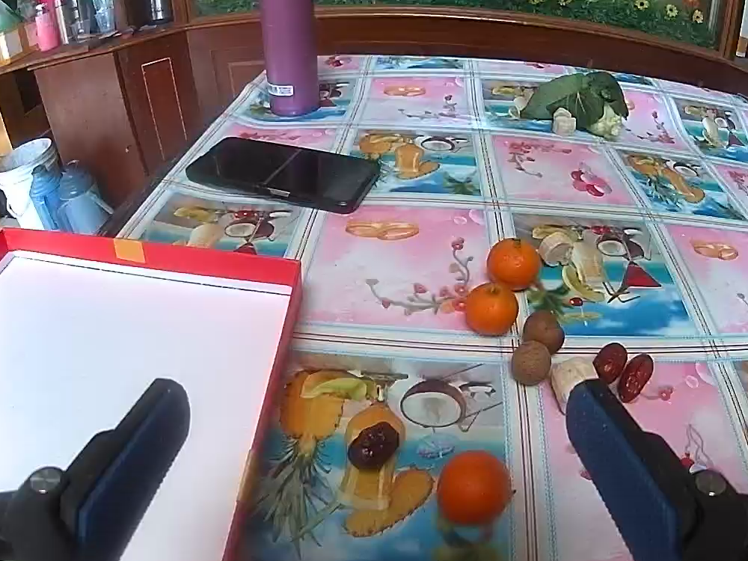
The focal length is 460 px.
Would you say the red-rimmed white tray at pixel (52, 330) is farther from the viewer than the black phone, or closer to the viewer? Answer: closer
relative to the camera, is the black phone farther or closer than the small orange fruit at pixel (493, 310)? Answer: farther
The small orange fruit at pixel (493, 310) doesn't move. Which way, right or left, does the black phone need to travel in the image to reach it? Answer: right
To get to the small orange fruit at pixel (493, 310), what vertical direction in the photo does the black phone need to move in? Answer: down
